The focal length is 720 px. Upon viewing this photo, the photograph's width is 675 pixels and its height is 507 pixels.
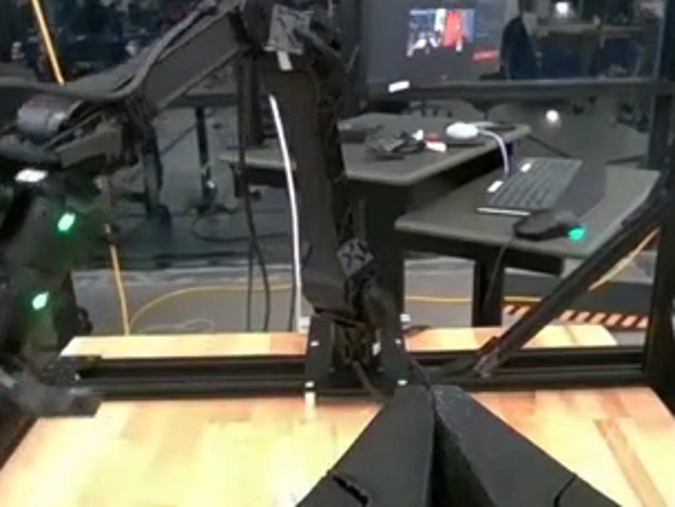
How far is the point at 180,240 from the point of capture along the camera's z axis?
11.342ft

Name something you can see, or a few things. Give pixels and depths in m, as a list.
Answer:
- keyboard (538, 184): 1.330 m

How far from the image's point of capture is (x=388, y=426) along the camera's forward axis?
0.087 metres

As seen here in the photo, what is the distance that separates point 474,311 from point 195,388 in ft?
1.969

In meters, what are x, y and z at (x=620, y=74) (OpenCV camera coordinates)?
(1.377, -0.867, 3.469)

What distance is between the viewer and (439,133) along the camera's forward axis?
1476 mm

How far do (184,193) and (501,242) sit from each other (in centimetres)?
262.4

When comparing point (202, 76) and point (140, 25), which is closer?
point (202, 76)

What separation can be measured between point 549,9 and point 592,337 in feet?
9.442

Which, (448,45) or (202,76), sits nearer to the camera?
(202,76)

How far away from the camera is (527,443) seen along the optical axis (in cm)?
8.2

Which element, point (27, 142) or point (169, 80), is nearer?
point (27, 142)

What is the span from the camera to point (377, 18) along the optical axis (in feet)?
3.802

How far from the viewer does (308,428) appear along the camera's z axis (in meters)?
0.773

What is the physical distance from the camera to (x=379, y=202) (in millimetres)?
1218

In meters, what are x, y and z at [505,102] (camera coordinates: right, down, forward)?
(0.823, -0.729, 3.509)

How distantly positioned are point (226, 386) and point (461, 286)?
1604mm

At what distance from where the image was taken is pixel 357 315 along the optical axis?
799mm
